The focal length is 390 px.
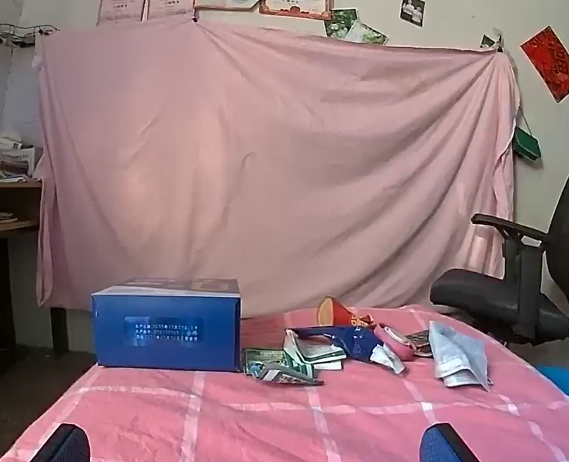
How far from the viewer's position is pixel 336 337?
1.355ft

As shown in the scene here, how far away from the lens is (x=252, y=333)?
0.484 metres

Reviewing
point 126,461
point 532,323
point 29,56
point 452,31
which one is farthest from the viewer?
point 452,31

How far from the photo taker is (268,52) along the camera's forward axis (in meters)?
1.345

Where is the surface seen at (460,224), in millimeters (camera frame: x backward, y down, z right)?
(-1394, -50, 675)

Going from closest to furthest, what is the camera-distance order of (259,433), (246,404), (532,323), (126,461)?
(126,461) < (259,433) < (246,404) < (532,323)

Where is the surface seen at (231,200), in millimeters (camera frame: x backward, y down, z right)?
(-1361, -108, -184)

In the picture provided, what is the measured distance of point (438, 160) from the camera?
1.393m

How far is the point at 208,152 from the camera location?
134.4 cm

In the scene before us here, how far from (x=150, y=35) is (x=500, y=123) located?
1373mm

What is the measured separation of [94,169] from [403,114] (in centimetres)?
114.8

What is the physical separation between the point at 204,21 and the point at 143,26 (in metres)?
0.231

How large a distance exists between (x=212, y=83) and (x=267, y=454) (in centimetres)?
133.0

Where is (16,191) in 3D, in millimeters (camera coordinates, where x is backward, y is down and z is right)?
(-1067, -180, -875)

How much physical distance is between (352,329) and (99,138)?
122.2 centimetres

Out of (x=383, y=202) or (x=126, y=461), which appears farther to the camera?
(x=383, y=202)

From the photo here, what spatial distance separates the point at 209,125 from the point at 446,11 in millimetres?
1143

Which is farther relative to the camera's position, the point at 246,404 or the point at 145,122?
the point at 145,122

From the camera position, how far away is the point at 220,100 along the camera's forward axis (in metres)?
1.340

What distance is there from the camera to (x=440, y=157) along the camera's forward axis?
1.393 meters

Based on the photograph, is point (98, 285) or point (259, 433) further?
point (98, 285)

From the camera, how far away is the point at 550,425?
0.903 feet

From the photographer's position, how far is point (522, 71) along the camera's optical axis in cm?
142.7
